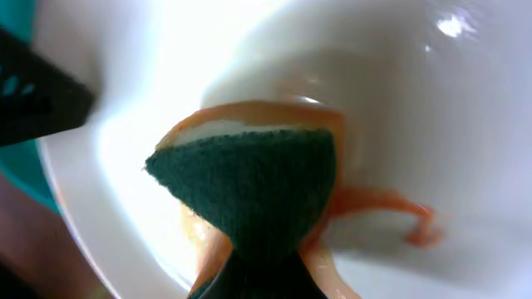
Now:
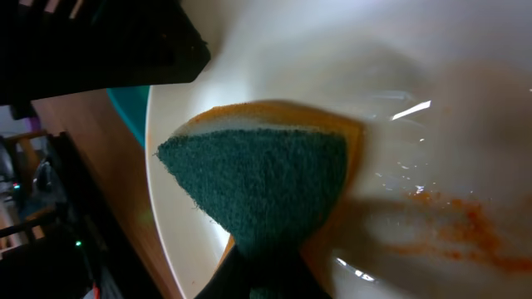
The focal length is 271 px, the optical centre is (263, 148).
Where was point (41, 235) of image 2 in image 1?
out of view
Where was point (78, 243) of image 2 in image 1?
out of view
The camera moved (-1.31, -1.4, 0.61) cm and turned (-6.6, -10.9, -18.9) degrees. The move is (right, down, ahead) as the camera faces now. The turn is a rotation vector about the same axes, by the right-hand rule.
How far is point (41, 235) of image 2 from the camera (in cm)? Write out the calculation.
Same point in image 1: out of view, so can't triangulate
Estimated depth ~ 25.1 cm
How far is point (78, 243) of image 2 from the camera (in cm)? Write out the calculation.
Same point in image 1: out of view, so can't triangulate
Estimated depth ~ 26.0 cm
